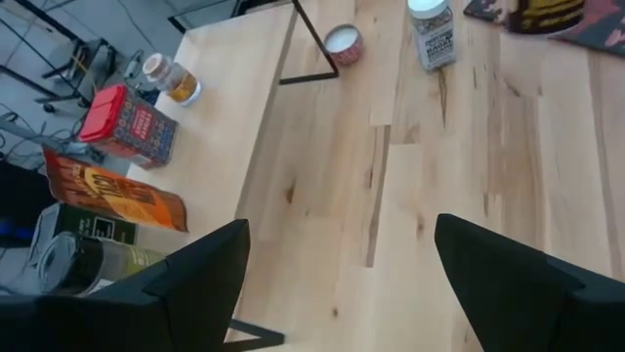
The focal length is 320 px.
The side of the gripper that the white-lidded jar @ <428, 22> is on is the right.
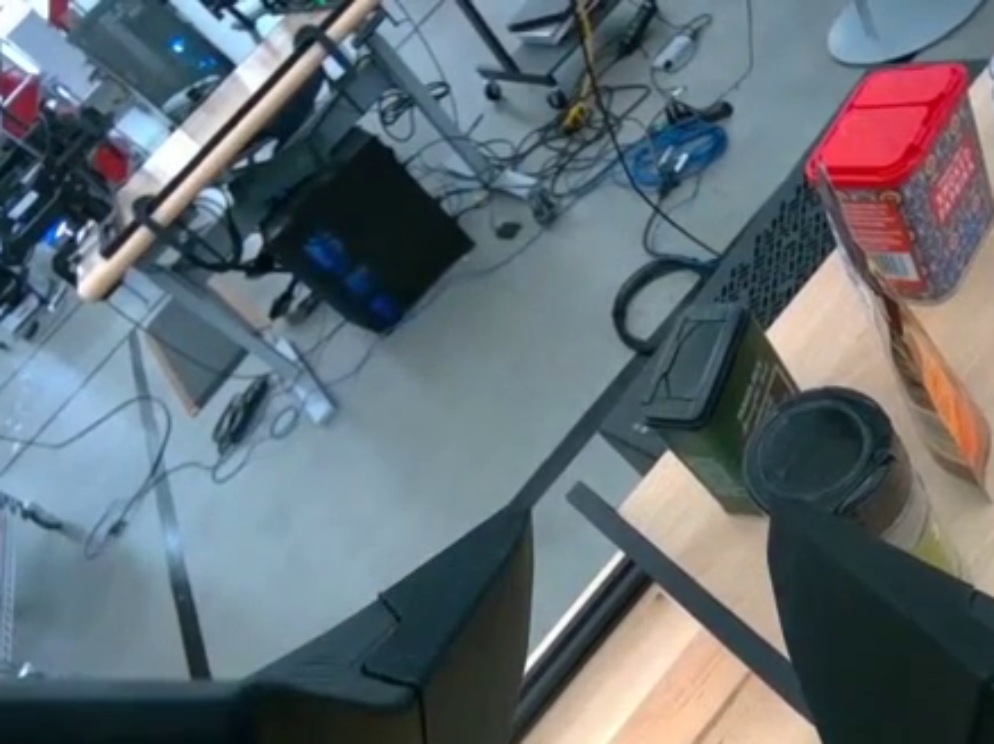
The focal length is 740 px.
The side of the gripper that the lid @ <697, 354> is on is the right.
